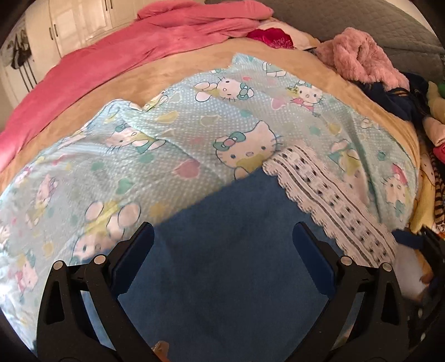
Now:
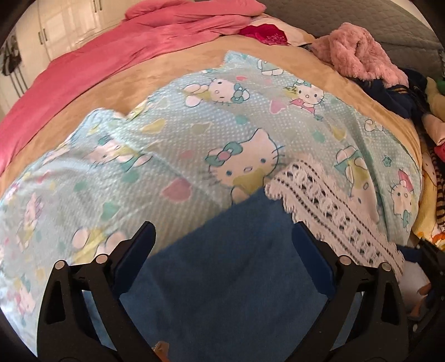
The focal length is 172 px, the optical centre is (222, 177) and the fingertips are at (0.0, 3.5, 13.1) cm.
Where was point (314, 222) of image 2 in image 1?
[306, 198]
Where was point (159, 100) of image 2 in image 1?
[172, 95]
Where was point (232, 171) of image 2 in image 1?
[236, 155]
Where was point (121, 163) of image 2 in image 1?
[137, 147]
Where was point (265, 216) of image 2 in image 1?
[263, 190]
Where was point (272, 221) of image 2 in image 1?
[269, 194]
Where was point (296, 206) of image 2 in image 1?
[290, 183]
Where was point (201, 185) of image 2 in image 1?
[208, 164]
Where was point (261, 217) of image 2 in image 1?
[259, 190]
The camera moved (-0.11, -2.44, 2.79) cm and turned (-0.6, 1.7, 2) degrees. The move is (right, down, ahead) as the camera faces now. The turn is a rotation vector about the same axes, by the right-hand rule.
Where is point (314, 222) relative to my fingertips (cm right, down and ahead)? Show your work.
Match in image 1: (306, 198)
Lens distortion: too large to triangulate
Depth by eye: about 13.6 cm
Right of the camera: about 8.4 cm
Down from the camera: about 4.1 cm
Offset = (right, down, depth) - fingertips = (8.4, 4.1, 13.6) - (0.0, 3.5, 13.1) = (8.4, 0.6, 0.5) cm
Would the fingertips close on that exact spot? no
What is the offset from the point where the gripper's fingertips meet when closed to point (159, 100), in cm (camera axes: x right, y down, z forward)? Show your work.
Match in image 1: (172, 95)
Lens distortion: too large to triangulate
Depth by eye: about 26.7 cm
Right of the camera: about -11.0 cm
Down from the camera: about -13.6 cm
Offset = (right, down, depth) - fingertips = (-11.0, -13.6, 26.7) - (0.0, 3.5, 13.1) = (-11.0, -17.1, 13.6) cm
Would the fingertips close on that exact spot? no
